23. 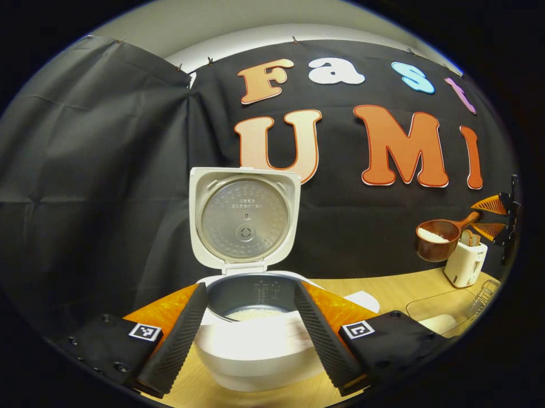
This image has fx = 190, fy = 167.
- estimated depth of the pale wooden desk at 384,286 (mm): 473
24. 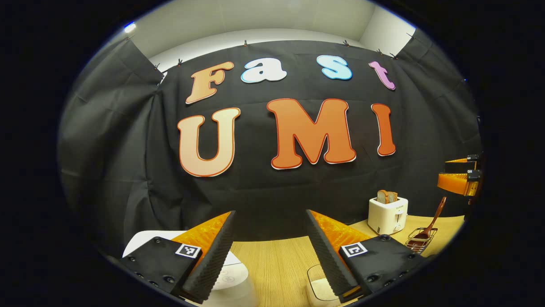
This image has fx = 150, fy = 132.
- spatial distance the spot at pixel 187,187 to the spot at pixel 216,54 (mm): 926
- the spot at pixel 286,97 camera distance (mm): 518
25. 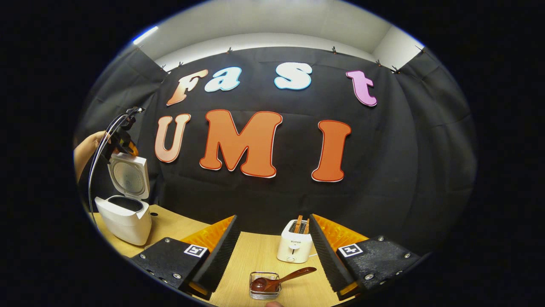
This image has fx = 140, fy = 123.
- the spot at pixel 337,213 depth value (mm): 556
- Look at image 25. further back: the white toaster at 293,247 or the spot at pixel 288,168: spot at pixel 288,168
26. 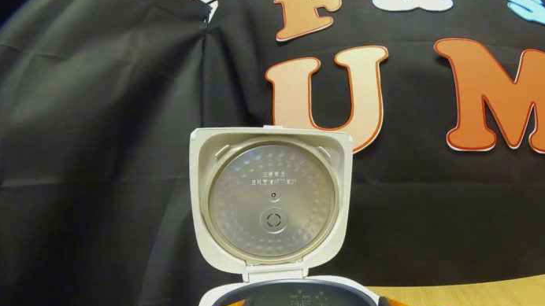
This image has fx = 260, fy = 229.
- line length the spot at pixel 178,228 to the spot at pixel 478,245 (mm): 762
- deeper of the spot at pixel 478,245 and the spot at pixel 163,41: spot at pixel 163,41
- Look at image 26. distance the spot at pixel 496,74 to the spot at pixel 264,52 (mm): 625
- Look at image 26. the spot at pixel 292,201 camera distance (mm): 349
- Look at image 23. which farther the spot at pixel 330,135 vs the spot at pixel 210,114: spot at pixel 210,114
